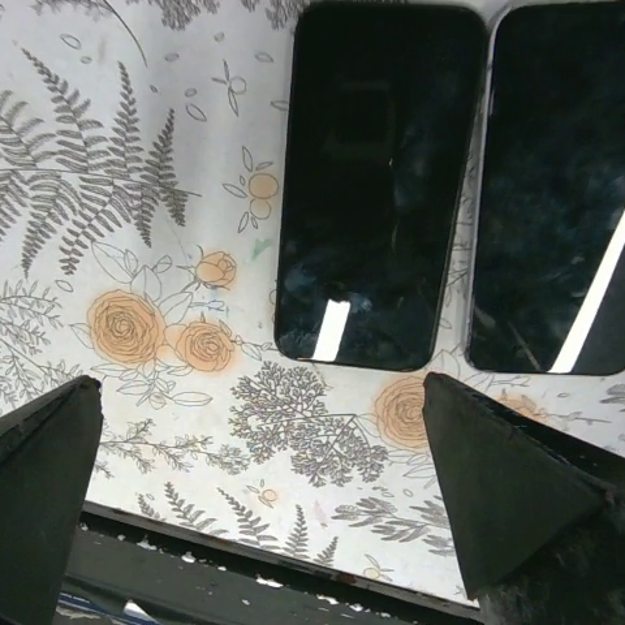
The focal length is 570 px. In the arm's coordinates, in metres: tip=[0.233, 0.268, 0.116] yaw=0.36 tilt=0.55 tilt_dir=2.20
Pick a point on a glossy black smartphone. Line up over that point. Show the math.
Glossy black smartphone: at (387, 57)
Where the gripper would land: (303, 279)
Error right in the image ≈ 0.031 m
Error up in the image ≈ 0.089 m
Image right, in the arm's axes = (cos(yaw), sin(yaw)) = (cos(0.36), sin(0.36)) = (0.936, 0.352)
Image up, in the arm's axes = (-sin(yaw), cos(yaw)) = (-0.352, 0.936)
Move = error right × image right + error up × image up = 0.031 × (0.936, 0.352) + 0.089 × (-0.352, 0.936) = (-0.002, 0.094) m
New position = tip + move = (0.233, 0.268) + (-0.002, 0.094) = (0.231, 0.362) m
Distance to move = √((-0.002)² + 0.094²) = 0.094 m
Lined up before the move (within 0.02 m)? 0.094 ≥ 0.02, so no
